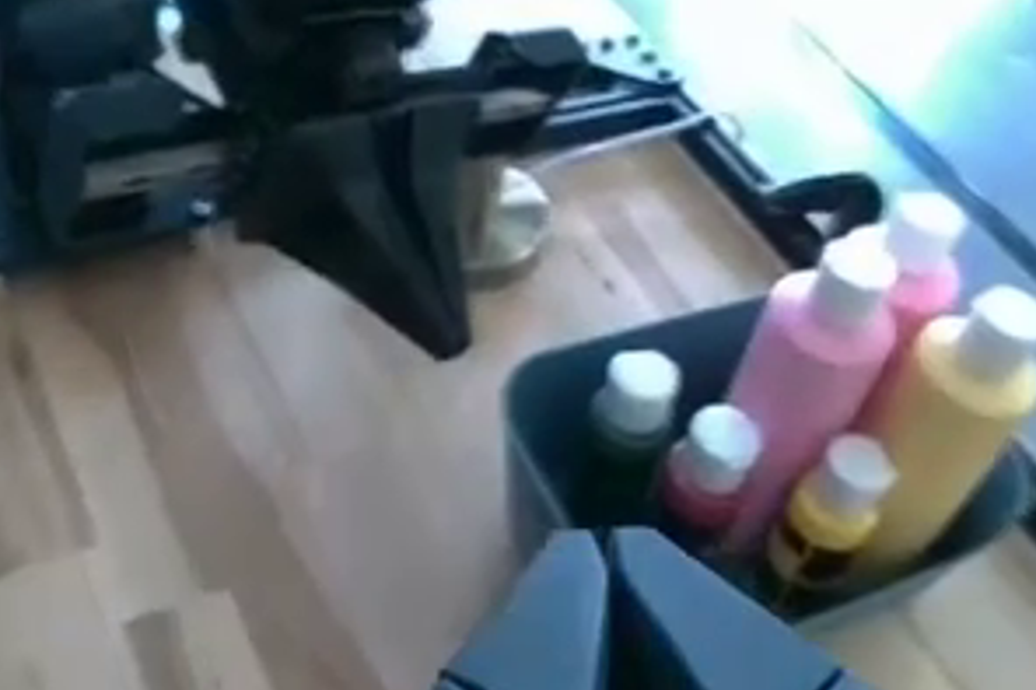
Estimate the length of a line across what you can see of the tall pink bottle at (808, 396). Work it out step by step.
Actual span: about 4.7 cm
Endpoints: (743, 364), (852, 419)
Span in pixels = sqrt((852 - 743)^2 + (419 - 364)^2) = 122 px
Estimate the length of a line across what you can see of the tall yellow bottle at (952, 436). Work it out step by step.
Actual span: about 4.9 cm
Endpoints: (891, 392), (993, 466)
Span in pixels = sqrt((993 - 891)^2 + (466 - 392)^2) = 126 px
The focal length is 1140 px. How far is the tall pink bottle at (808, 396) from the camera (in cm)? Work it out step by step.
Depth = focal length * actual span / span in pixels = 1140 * 4.7 / 122 = 43.9 cm
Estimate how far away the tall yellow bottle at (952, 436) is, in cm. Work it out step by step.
Depth = focal length * actual span / span in pixels = 1140 * 4.9 / 126 = 44.3 cm
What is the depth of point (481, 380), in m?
0.572
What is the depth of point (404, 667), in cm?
46.2
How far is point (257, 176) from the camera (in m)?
0.356
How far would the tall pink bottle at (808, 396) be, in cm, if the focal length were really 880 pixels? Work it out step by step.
Depth = focal length * actual span / span in pixels = 880 * 4.7 / 122 = 33.9 cm
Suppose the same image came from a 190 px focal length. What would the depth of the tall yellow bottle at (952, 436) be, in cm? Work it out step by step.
Depth = focal length * actual span / span in pixels = 190 * 4.9 / 126 = 7.4 cm
